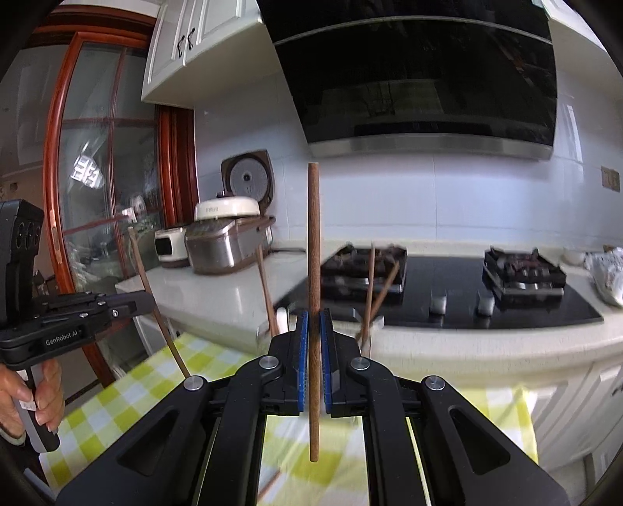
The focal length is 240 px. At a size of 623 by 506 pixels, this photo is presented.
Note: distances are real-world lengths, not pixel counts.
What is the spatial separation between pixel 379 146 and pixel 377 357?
0.66 meters

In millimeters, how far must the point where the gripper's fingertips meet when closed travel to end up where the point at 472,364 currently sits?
314

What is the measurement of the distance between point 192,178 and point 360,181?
35.42 inches

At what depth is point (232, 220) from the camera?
0.74m

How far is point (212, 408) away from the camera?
6.2cm

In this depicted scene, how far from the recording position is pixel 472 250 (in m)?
0.73

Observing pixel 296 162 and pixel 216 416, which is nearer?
pixel 216 416

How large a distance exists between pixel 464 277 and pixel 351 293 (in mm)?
317

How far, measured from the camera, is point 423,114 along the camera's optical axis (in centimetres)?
57.7

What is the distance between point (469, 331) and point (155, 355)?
27.69 inches

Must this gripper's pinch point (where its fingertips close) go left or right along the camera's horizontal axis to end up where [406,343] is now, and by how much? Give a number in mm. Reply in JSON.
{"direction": "right", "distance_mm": 150}

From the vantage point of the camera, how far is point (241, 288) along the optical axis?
654 mm

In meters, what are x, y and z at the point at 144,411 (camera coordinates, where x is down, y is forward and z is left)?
(0.297, 0.303, 0.324)

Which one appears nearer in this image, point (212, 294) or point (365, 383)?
point (365, 383)

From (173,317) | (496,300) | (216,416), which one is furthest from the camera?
(173,317)

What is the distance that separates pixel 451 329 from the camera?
0.36 meters

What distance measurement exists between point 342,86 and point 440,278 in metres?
0.62

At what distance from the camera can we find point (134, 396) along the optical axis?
0.34m

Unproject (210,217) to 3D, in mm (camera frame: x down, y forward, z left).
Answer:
(-132, 736, 339)

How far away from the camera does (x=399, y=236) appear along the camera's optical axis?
866 mm

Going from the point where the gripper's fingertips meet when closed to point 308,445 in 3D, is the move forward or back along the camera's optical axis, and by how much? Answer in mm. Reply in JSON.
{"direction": "forward", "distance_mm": 144}

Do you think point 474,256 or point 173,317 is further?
point 474,256

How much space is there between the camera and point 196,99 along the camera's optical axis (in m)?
0.94

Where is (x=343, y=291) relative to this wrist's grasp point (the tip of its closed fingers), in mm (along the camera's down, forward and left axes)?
(45, 439, -71)

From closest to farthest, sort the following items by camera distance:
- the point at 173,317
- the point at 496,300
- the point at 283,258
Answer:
the point at 496,300
the point at 173,317
the point at 283,258

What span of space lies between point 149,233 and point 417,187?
1.45 meters

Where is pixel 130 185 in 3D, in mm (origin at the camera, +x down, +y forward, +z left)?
(-366, 924, 928)
